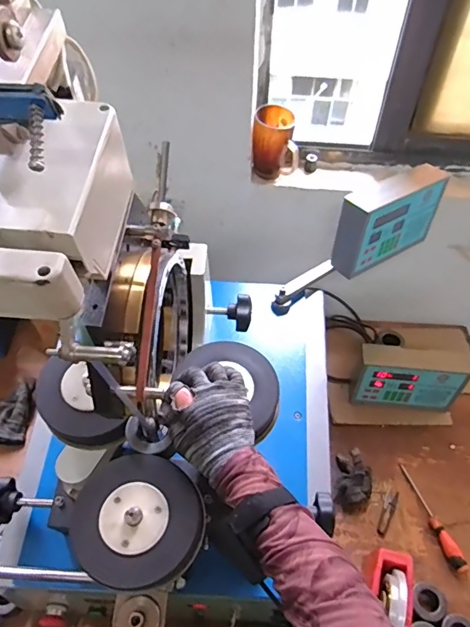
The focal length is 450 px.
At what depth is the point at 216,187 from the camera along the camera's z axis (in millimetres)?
955

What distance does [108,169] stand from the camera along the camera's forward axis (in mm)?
273

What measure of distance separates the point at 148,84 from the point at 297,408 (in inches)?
24.32

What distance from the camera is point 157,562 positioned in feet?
1.448

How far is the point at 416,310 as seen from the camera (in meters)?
1.163

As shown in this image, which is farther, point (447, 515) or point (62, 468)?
point (447, 515)

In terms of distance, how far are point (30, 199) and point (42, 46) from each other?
0.312ft

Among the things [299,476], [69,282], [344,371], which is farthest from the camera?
[344,371]

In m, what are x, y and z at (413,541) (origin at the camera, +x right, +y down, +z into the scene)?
(0.341, 0.437, 0.820)

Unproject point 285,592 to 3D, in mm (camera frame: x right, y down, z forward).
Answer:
(44, 239, 369)

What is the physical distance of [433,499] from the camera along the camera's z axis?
87.2cm

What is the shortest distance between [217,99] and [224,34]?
101 millimetres

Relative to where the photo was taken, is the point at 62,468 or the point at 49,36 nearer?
the point at 49,36

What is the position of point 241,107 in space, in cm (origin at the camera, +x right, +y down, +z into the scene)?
(1.3, -36.5, 83.7)

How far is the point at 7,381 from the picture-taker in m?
1.033

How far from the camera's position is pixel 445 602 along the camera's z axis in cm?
72.3

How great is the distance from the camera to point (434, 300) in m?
1.144

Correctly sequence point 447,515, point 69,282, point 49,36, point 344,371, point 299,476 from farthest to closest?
point 344,371 > point 447,515 > point 299,476 > point 49,36 > point 69,282

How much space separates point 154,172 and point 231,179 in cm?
15.5

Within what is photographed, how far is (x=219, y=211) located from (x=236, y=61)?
296 millimetres

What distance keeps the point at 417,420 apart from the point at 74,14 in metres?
0.989

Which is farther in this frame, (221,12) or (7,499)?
(221,12)

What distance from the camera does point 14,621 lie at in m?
0.739
